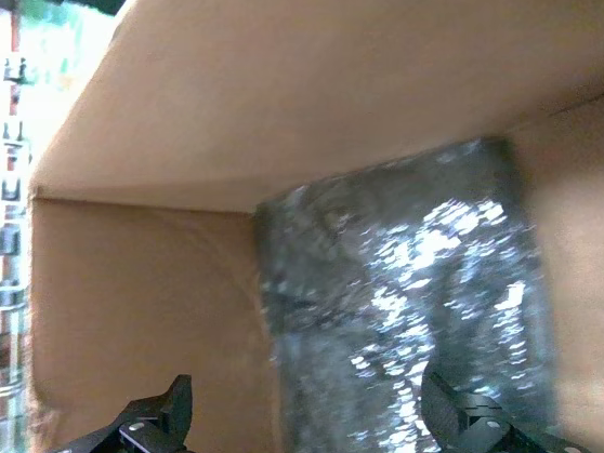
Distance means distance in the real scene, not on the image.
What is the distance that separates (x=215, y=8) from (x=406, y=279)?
0.150 m

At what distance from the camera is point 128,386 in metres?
0.217

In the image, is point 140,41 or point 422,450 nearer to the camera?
point 140,41

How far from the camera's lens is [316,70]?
0.126 m

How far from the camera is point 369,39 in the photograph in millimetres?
113

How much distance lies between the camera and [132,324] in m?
0.224

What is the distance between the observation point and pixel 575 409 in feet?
0.538

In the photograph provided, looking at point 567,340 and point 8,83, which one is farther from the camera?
point 8,83

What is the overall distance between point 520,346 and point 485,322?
0.016 m

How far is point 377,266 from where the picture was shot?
0.216 m

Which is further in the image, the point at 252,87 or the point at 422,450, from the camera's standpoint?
the point at 422,450

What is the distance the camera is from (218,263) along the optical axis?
0.266 m

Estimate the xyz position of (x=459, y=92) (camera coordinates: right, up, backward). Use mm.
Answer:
(55, 47, -148)

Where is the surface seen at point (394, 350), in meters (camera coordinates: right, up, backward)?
(0.044, -0.059, -0.203)

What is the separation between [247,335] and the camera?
10.64 inches

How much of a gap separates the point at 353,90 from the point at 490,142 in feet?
0.278

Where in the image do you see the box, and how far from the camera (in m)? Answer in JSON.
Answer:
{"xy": [273, 93], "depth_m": 0.136}

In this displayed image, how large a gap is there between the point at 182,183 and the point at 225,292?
8.3 cm
